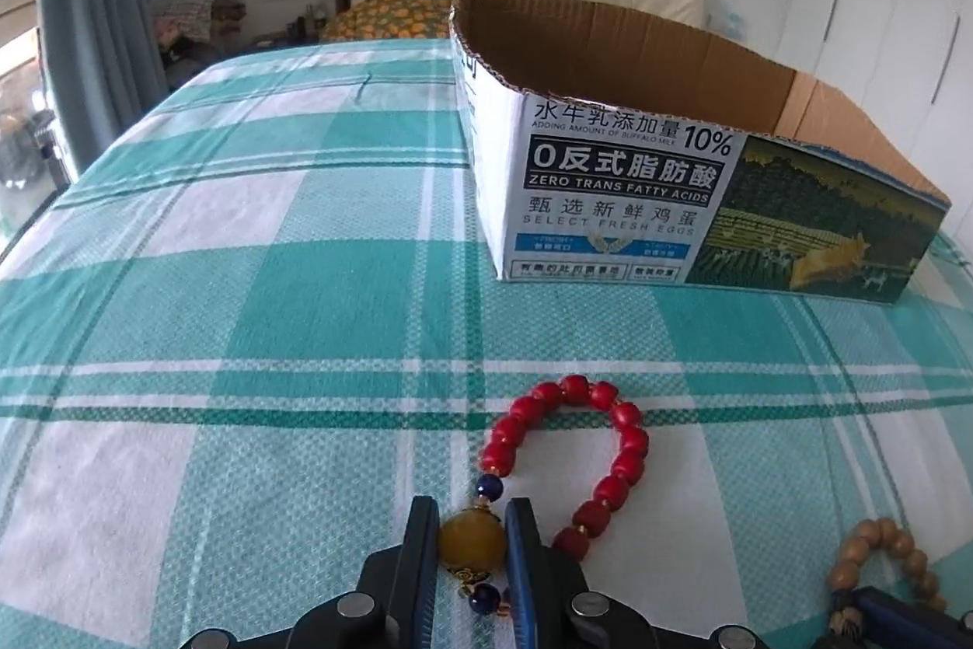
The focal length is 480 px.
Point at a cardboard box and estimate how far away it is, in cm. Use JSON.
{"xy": [637, 148], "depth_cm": 14.3}
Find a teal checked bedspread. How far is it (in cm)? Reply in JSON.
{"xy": [258, 334], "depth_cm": 16.6}
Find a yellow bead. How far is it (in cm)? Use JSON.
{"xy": [469, 537], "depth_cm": 11.0}
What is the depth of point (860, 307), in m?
0.21
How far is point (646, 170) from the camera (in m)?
0.15
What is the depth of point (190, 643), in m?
0.06
